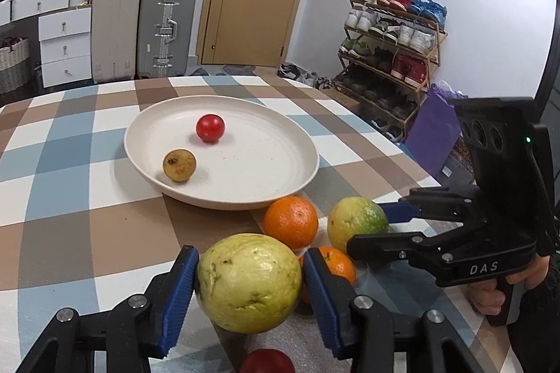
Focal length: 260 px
1. If a radar at the camera scanned the scene, which of the green-yellow fruit near (357, 221) or the small red fruit near (210, 127) would give the longer echo delay?
[a] the small red fruit [b] the green-yellow fruit
[a]
2. When rendering a z-buffer whose values increase with distance from the camera, which has the smaller value, the pale yellow fruit near (249, 282) or the small red fruit near (210, 127)?
[a] the pale yellow fruit [b] the small red fruit
[a]
3. Suppose the robot picks up the green-yellow fruit near (357, 221), then the small red fruit near (210, 127). Which way does its hand move between the picks, right or left?
[a] left [b] right
[a]
4. A helper must lay a rope straight from the camera to one object. Which requires the longest rope, the pale yellow fruit near (249, 282) or the green-yellow fruit near (357, 221)?
[a] the pale yellow fruit [b] the green-yellow fruit
[b]
5. Which side of the small red fruit near (210, 127), left or right as the camera sees it, would you poke so that it slides farther from the green-yellow fruit near (357, 221)?
[a] right [b] left
[a]
